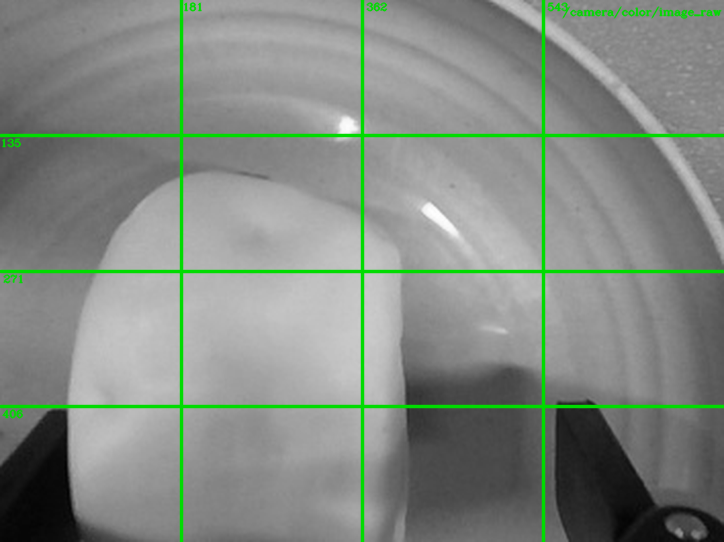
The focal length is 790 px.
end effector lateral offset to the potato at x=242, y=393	0.010 metres left.
